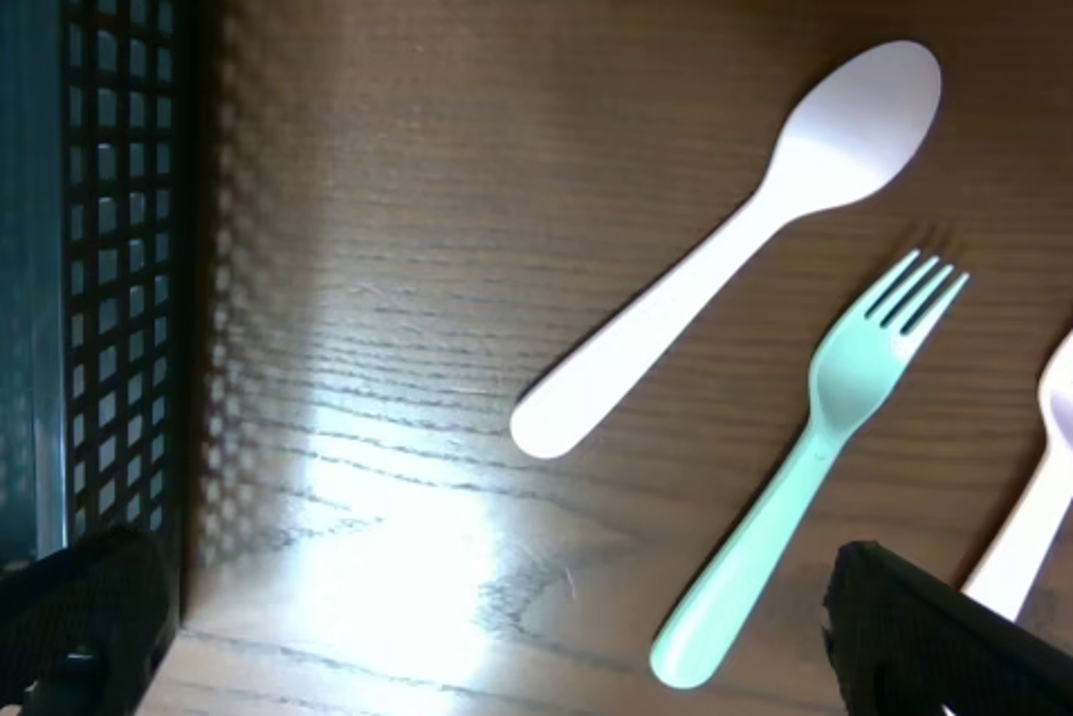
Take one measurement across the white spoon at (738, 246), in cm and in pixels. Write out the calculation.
True size: about 16.1 cm
Endpoints: (531, 454), (930, 56)
Size in pixels = sqrt((930 - 531)^2 + (454 - 56)^2) = 564 px
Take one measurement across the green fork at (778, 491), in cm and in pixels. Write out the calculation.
True size: about 16.1 cm
Endpoints: (659, 676), (930, 256)
Size in pixels = sqrt((930 - 659)^2 + (676 - 256)^2) = 500 px
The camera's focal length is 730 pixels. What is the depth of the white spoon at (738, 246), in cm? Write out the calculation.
Depth = focal length * true size / size in pixels = 730 * 16.1 / 564 = 20.8 cm
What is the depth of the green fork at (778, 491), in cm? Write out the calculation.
Depth = focal length * true size / size in pixels = 730 * 16.1 / 500 = 23.5 cm
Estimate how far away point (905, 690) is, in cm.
8.0
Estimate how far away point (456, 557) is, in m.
0.25
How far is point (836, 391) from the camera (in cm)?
21.8
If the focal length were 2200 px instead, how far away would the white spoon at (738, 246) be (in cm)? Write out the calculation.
Depth = focal length * true size / size in pixels = 2200 * 16.1 / 564 = 62.8 cm
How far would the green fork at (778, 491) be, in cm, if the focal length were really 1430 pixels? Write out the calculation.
Depth = focal length * true size / size in pixels = 1430 * 16.1 / 500 = 46.0 cm
